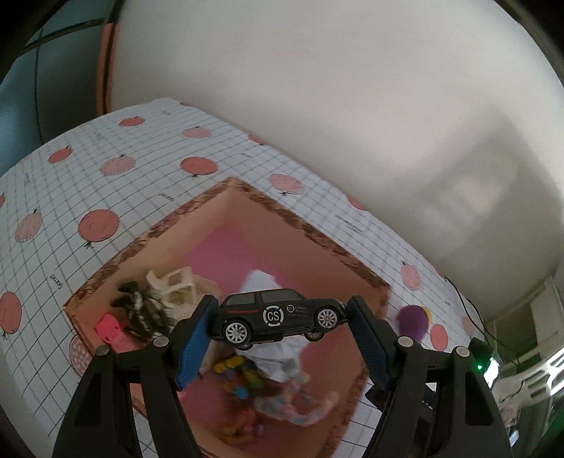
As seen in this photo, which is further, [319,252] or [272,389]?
[319,252]

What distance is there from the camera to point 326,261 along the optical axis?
0.823 ft

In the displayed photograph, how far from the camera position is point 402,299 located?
0.349 m

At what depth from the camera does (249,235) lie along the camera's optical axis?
0.287 metres

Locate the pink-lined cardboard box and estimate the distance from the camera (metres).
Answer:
(300, 229), 0.246 metres

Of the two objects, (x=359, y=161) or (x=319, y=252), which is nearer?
(x=319, y=252)

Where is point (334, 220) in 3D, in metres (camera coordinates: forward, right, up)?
(0.412, 0.104, 0.041)

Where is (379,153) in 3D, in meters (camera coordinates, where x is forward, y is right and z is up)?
(0.439, 0.231, 0.206)

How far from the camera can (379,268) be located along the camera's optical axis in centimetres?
37.5

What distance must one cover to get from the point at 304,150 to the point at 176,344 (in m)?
0.542

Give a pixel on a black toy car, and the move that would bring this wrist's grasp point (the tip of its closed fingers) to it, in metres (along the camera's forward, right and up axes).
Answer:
[279, 314], offset (-0.036, -0.001, 0.001)

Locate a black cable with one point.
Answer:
[473, 310]

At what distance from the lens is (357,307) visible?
97mm

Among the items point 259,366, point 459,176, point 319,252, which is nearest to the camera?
point 259,366

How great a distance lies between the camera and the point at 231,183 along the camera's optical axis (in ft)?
0.822

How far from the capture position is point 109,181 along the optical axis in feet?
0.913

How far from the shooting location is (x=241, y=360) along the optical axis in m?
0.177

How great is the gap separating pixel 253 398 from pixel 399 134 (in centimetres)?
53.5

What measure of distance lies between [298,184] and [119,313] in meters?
0.392

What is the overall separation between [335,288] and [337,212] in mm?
211
